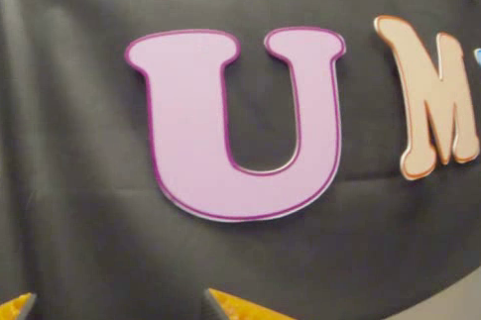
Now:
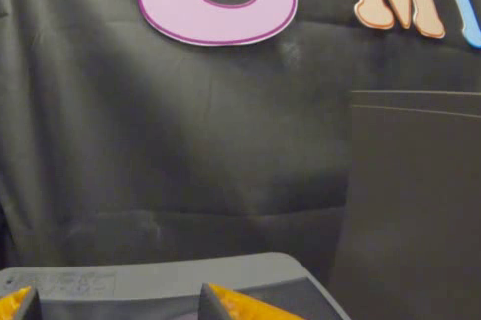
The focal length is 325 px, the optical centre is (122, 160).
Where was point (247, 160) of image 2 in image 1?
hidden
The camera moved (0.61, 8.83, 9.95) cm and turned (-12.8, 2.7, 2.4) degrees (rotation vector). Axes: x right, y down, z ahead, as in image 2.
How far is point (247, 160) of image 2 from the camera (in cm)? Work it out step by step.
Same point in image 1: hidden, so can't triangulate
Depth ≈ 38.1 cm
